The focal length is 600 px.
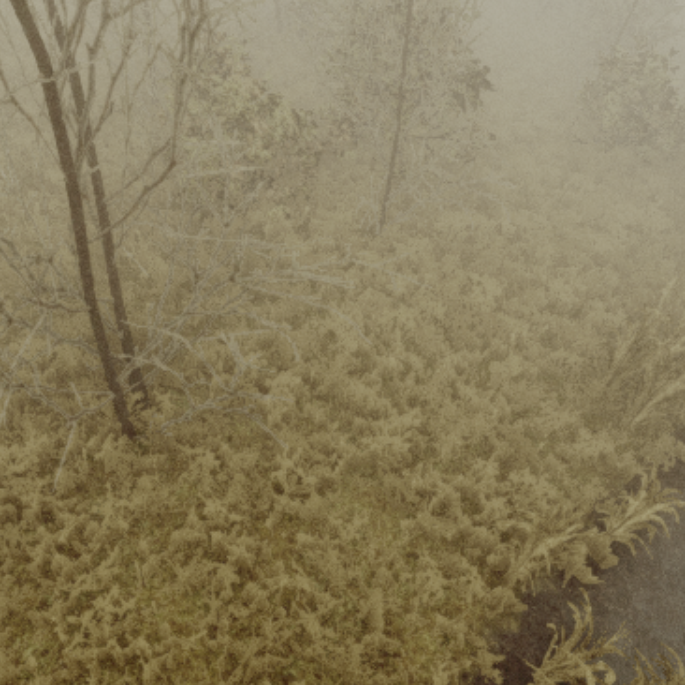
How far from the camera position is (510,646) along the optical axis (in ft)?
21.7

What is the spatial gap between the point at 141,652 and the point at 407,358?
497 centimetres

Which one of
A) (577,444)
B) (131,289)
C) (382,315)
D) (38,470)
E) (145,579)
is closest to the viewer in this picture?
(145,579)

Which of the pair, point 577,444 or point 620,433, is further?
point 620,433

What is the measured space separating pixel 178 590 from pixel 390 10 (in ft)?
31.8

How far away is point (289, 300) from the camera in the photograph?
9.45 m

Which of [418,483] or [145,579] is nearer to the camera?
[145,579]

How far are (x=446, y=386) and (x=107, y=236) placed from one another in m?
4.77

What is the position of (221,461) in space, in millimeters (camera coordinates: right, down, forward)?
(-1490, 1461, 7638)

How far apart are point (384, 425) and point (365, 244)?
14.0 feet

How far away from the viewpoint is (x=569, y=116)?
15.8 metres

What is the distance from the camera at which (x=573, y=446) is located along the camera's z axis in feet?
26.4

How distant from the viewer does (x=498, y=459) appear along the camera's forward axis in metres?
8.23

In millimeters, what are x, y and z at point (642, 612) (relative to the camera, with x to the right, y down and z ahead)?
(3552, 3164, 7103)

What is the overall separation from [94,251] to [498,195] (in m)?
8.00

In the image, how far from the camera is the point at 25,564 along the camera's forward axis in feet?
21.4

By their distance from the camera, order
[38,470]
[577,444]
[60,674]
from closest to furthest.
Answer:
1. [60,674]
2. [38,470]
3. [577,444]

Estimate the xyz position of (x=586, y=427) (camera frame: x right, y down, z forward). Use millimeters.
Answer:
(3492, 1191, 8472)

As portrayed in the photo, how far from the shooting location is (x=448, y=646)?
642 centimetres

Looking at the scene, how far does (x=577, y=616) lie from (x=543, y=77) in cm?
1617

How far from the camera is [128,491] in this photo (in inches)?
258

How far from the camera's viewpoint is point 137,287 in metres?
9.31

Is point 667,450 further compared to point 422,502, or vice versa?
point 667,450
